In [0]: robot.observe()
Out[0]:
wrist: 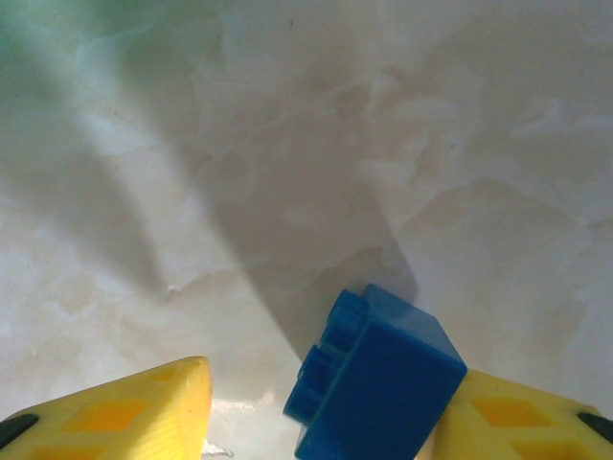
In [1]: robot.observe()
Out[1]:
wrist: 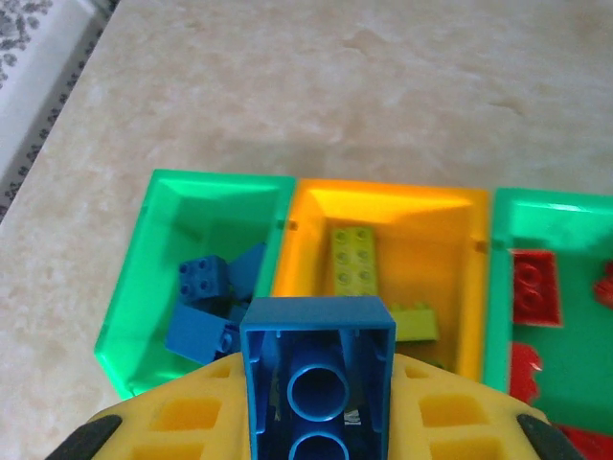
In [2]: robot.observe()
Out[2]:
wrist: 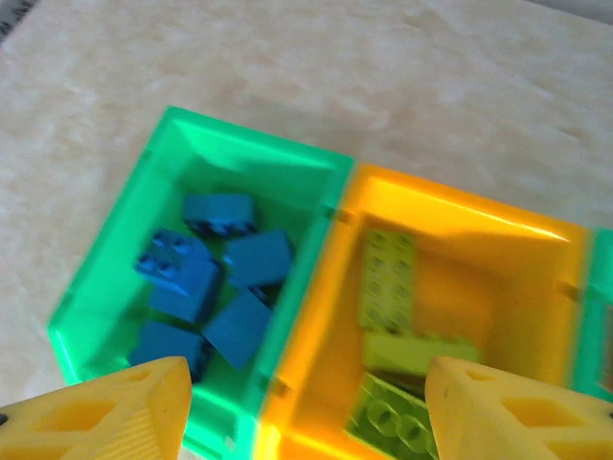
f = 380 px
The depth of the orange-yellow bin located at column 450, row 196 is 0.194 meters.
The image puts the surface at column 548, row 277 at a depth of 0.185 meters.
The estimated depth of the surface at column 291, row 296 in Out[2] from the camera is 0.185 meters.
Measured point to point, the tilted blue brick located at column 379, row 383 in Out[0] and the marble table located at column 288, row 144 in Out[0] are 0.058 meters apart.
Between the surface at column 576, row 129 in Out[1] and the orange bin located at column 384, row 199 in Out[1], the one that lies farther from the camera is the surface at column 576, row 129 in Out[1].
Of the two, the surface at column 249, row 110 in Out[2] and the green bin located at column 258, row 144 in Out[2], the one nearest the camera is the green bin located at column 258, row 144 in Out[2].
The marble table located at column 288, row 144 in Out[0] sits 0.094 meters from the camera.
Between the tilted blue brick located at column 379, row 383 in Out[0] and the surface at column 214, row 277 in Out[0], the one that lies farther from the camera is the surface at column 214, row 277 in Out[0].
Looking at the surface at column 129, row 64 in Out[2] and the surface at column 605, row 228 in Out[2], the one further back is the surface at column 129, row 64 in Out[2].
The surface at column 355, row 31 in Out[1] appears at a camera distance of 0.381 meters.
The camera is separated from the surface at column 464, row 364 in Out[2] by 0.084 meters.
